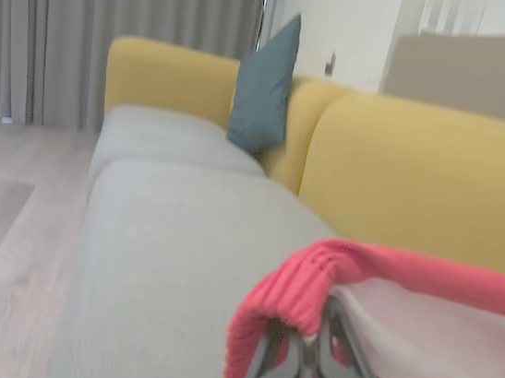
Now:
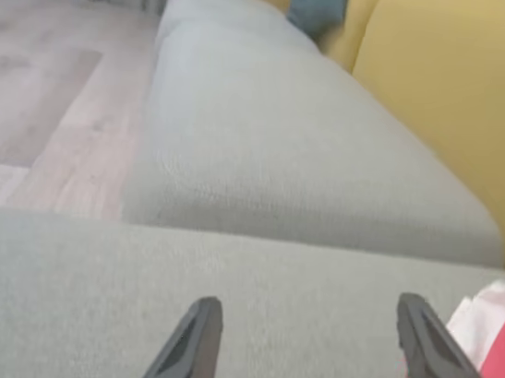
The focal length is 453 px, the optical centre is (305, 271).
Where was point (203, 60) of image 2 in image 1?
[135, 219]
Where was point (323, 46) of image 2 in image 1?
[266, 165]
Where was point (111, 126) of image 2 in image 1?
[39, 277]
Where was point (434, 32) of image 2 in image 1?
[383, 160]
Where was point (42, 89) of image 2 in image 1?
out of view
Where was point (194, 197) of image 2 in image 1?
out of view
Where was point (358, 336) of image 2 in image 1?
out of view
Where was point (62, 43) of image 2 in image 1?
out of view
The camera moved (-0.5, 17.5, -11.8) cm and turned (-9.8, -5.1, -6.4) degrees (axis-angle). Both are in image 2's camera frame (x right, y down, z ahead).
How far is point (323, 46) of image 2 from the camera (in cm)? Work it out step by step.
In image 1: (266, 165)
Lens distortion: small
With the camera's turn undone = (266, 165) rotated by (9.8, 5.1, 6.4) degrees = (323, 78)
Disparity in y = 78 − 46 = 32 px
Pixels from centre = 78 − 271 = -193 px
Depth = (focal length × move down − pixels from centre × move ahead) / disparity = (453 × 17.5 − (-193) × (-11.8)) / 32 = (7927.5 − 2277.4) / 32 = 5650.1 / 32 = 176.6 cm
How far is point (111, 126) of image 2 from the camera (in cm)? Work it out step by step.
In image 1: (39, 277)
Lens distortion: small
With the camera's turn undone = (39, 277) rotated by (9.8, 5.1, 6.4) degrees = (92, 174)
Disparity in y = 174 − 126 = 48 px
Pixels from centre = 174 − 271 = -97 px
Depth = (focal length × move down − pixels from centre × move ahead) / disparity = (453 × 17.5 − (-97) × (-11.8)) / 48 = (7927.5 − 1144.6) / 48 = 6782.9 / 48 = 141.3 cm
